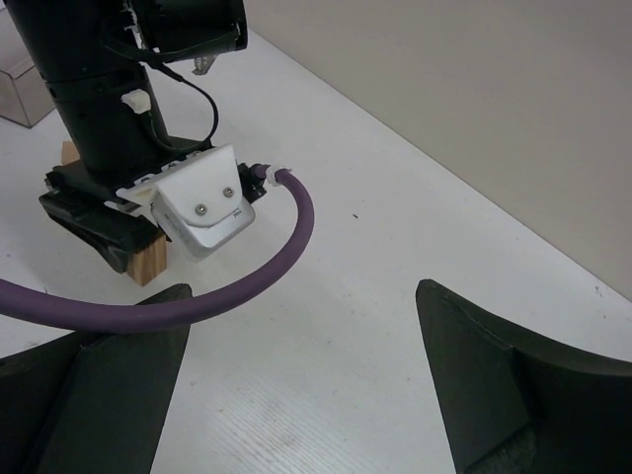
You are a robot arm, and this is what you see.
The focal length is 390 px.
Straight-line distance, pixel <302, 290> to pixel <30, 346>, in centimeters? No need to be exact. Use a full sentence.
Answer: Taking depth into account, pixel <302, 290> and pixel <30, 346> are 23 cm apart.
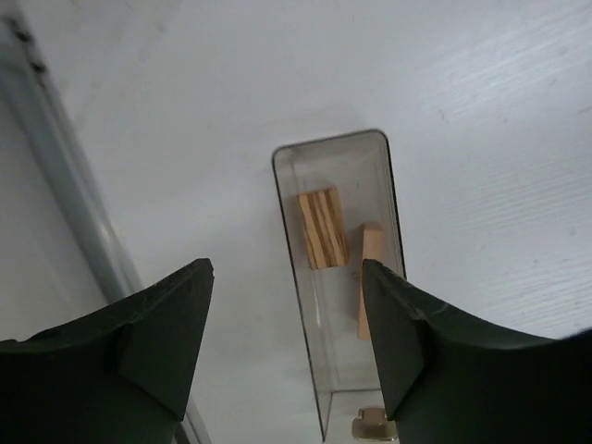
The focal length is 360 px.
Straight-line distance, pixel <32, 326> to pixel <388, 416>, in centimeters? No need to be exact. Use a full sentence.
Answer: Taking depth into account, pixel <32, 326> and pixel <388, 416> are 35 cm apart.
